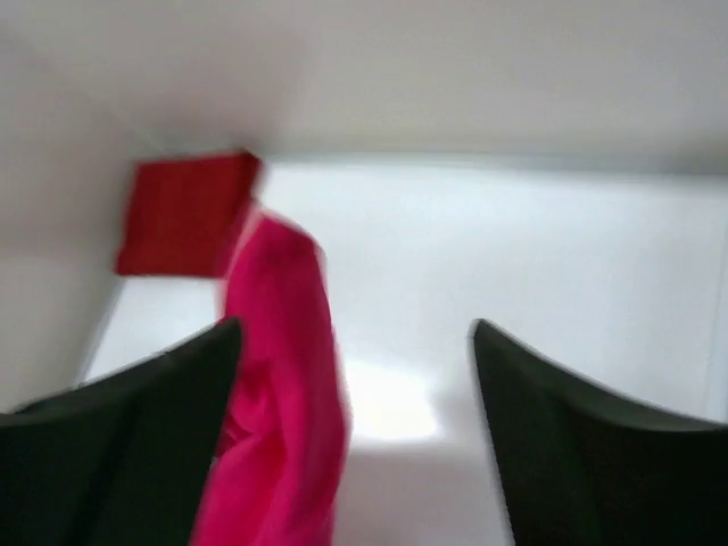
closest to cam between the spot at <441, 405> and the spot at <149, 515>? The spot at <149, 515>
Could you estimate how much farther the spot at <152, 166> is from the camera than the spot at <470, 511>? 12.3 inches
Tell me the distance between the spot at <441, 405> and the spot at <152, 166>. 25.4 inches
